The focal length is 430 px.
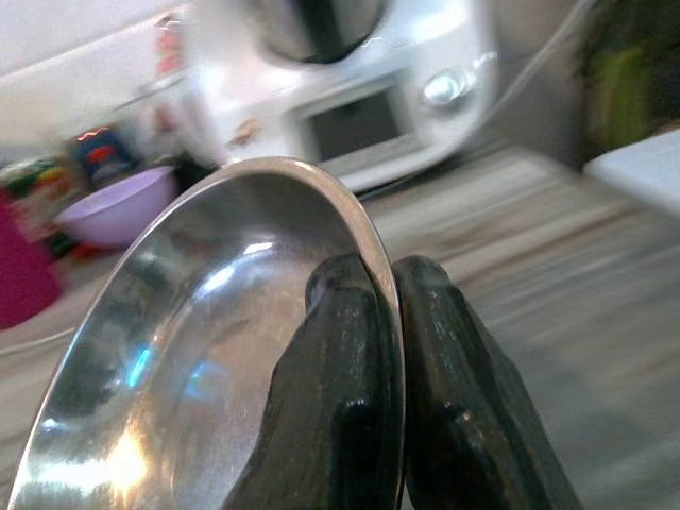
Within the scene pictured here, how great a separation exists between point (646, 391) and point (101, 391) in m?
0.208

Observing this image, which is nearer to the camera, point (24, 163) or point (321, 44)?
point (321, 44)

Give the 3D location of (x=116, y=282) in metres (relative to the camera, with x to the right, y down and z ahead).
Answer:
(-0.095, 0.014, 0.182)

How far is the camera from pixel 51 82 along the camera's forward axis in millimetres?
610

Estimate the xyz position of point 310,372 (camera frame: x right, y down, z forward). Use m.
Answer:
(-0.004, 0.018, 0.062)

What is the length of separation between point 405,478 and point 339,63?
395mm

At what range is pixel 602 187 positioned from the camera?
0.281 metres

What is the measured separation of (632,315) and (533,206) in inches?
4.72

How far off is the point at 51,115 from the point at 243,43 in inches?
14.93

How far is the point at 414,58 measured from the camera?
1.264ft

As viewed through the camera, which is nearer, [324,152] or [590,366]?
[590,366]

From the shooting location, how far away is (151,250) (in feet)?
0.595

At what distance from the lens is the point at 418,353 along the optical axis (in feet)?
0.224

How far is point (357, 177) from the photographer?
15.03 inches

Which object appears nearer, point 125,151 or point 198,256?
point 198,256

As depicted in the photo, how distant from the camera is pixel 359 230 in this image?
97 mm

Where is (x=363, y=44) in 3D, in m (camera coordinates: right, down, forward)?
(0.021, -0.189, 0.400)

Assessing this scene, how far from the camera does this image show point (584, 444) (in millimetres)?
145

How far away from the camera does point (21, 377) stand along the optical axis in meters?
0.336

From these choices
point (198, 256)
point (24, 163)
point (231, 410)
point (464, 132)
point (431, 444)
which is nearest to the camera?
point (431, 444)

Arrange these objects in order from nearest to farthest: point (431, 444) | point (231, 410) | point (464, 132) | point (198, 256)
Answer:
point (431, 444) < point (231, 410) < point (198, 256) < point (464, 132)

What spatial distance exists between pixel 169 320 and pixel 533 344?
0.160 meters

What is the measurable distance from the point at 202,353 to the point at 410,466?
0.418 feet
